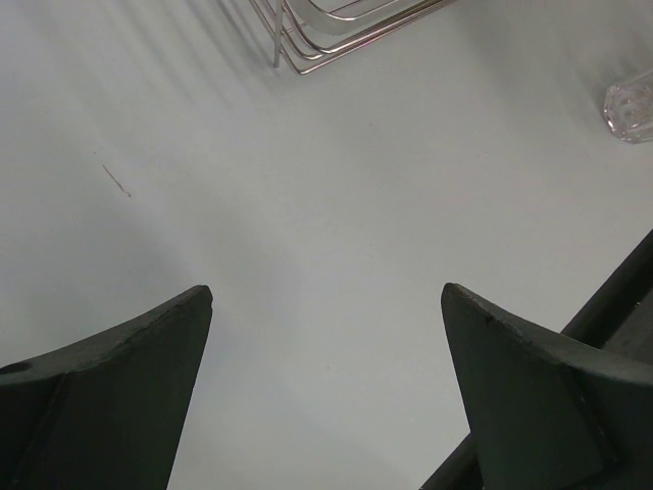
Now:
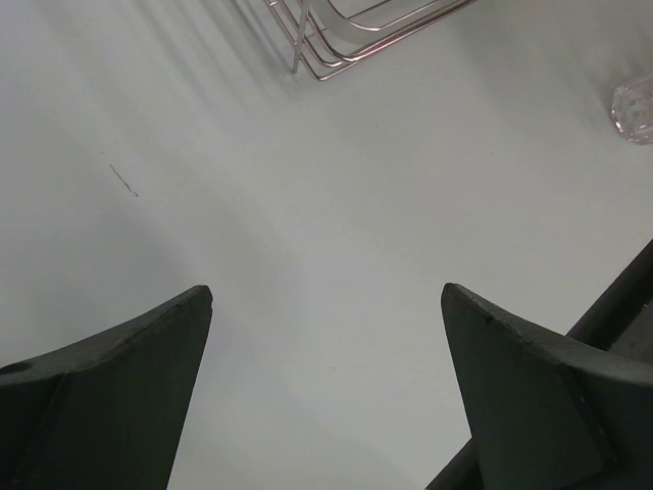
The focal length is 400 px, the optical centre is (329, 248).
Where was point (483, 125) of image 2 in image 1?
[477, 124]
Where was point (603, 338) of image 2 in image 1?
[597, 336]
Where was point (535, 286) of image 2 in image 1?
[530, 284]
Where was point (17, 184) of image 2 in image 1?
[8, 184]
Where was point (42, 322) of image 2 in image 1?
[34, 324]
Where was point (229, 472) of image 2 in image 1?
[225, 473]
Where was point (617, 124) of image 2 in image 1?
[610, 123]
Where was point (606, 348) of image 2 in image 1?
[600, 346]
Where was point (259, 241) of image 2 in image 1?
[254, 241]
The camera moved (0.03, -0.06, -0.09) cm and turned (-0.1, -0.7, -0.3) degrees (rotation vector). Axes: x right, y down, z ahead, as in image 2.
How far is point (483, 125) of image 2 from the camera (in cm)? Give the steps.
Match in image 1: (477, 124)
Lens distortion: small
With the camera's turn undone = (477, 124) rotated by (0.1, 0.7, 0.3) degrees = (483, 123)
Parallax in y = 123 - 125 = -2 px, too small to triangulate
Depth ≈ 34.0 cm
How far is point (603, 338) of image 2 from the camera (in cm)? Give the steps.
Match in image 1: (597, 336)
Lens distortion: small
With the camera's turn undone = (597, 336) rotated by (0.1, 0.7, 0.3) degrees = (604, 337)
Parallax in x = 604 - 603 = 1 px, too small to triangulate
Depth ≈ 37.5 cm
